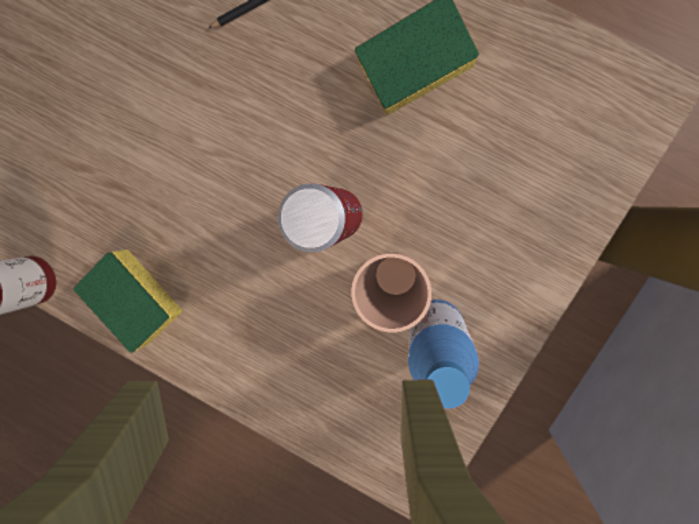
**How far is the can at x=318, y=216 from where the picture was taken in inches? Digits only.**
13.9

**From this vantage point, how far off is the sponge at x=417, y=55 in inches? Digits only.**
16.6

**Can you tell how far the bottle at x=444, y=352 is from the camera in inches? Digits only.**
13.7

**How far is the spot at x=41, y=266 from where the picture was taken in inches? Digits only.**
20.8

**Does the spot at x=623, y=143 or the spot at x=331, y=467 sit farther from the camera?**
spot at x=331, y=467

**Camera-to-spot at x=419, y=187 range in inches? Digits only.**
18.6

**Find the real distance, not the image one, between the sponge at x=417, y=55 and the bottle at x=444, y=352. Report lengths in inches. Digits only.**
10.4

